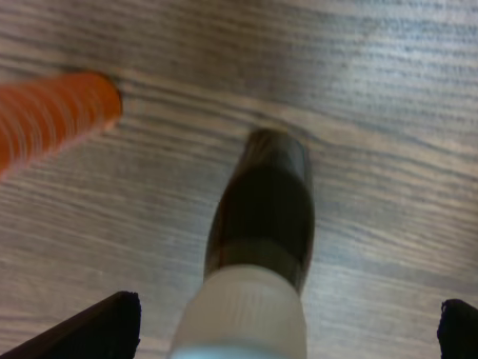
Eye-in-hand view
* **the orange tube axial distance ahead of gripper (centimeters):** 3.0
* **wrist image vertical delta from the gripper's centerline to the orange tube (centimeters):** up: 4.6
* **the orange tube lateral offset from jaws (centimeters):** left: 8.0
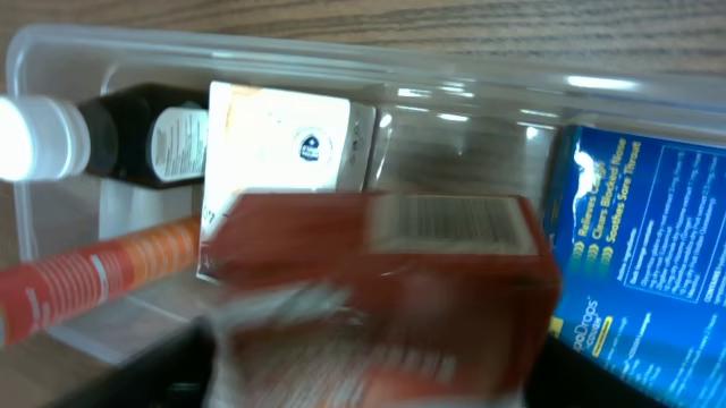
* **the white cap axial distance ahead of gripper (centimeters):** 5.3
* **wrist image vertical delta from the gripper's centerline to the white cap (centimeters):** up: 4.1
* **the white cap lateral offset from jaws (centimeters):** left: 11.0
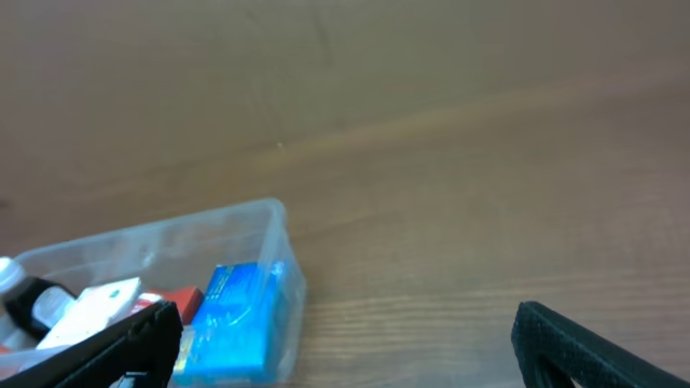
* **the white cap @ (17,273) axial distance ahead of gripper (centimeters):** 20.3
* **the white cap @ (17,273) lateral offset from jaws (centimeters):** left: 32.1
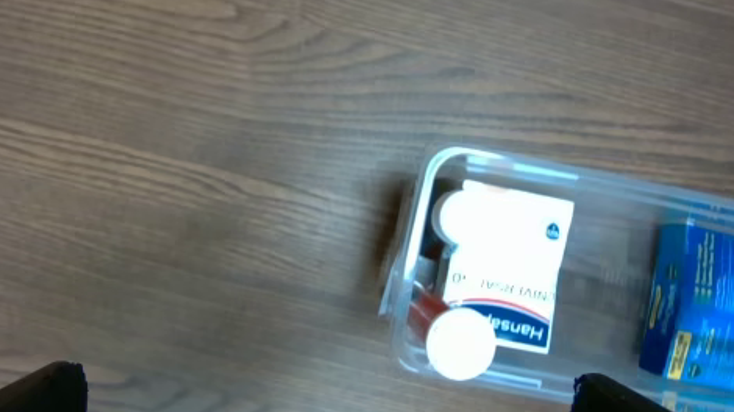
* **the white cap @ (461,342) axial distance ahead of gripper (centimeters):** 12.0
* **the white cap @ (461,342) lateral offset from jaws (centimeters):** right: 6.5
